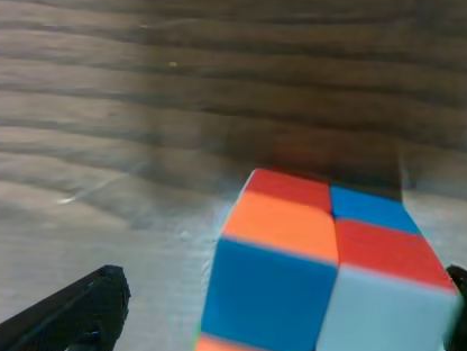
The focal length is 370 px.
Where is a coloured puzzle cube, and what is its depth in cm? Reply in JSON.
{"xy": [331, 289], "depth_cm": 7.1}
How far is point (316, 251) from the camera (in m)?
0.073
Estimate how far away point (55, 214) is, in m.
0.133
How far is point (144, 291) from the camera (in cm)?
13.7
